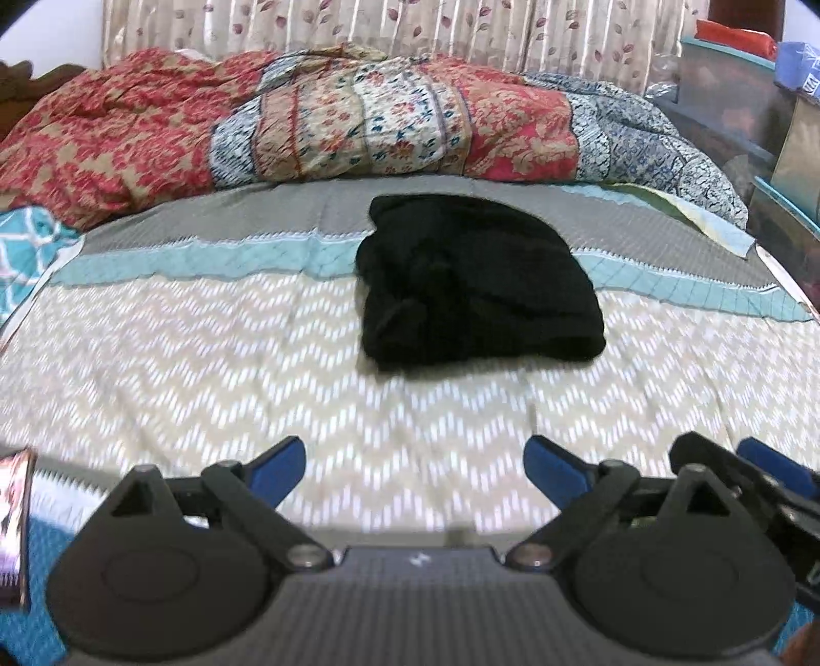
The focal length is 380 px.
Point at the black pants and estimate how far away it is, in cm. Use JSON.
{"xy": [477, 282], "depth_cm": 29.0}
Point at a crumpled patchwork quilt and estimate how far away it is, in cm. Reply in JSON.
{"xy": [328, 128], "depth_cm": 51.0}
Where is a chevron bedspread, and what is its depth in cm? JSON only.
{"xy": [205, 369], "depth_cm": 28.2}
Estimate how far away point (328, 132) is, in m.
0.510
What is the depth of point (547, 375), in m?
0.319
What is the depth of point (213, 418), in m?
0.251
